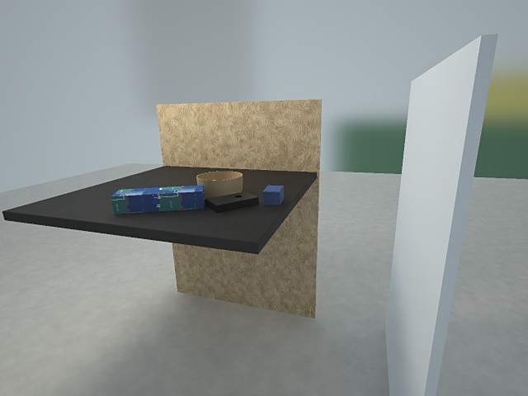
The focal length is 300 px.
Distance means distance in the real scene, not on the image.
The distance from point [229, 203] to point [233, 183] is 113mm.
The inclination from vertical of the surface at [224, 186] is 3 deg.
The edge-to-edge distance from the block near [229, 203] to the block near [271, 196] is 13mm.
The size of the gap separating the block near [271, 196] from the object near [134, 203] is 173mm.
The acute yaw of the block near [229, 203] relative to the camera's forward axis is 57 deg.
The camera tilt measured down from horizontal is 16 deg.
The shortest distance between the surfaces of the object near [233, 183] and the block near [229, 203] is 14mm.
